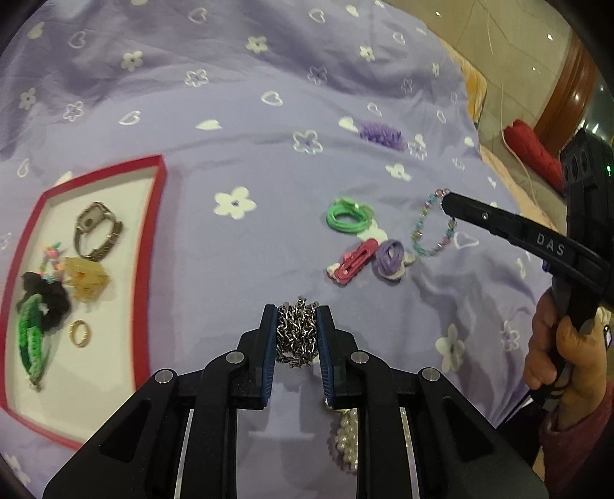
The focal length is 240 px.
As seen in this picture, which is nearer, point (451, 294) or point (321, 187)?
point (451, 294)

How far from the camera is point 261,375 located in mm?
75

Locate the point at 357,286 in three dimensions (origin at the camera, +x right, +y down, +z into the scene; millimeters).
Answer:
(53, 30, 203)

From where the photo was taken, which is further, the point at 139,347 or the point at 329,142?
the point at 329,142

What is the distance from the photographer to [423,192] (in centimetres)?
30.1

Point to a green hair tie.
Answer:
(347, 218)

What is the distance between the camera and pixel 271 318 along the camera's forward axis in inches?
4.29

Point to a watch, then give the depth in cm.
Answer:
(96, 228), 18.8 cm

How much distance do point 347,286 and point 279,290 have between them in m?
0.060

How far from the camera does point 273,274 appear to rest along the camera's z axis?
196mm

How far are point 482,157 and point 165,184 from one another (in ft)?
2.872

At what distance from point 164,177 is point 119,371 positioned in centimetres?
20.3

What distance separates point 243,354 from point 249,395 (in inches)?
0.67

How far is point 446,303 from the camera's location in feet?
0.648

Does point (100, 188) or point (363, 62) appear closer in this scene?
point (100, 188)

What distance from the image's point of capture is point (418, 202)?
286 mm

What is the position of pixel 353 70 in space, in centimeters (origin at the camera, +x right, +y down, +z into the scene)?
(12.4, -39.8, 39.5)

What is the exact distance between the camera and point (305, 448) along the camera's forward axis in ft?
0.381

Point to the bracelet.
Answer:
(426, 234)

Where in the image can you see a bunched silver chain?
[296,333]

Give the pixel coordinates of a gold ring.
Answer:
(79, 333)

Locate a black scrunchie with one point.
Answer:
(48, 299)

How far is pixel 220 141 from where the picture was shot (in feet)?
0.896
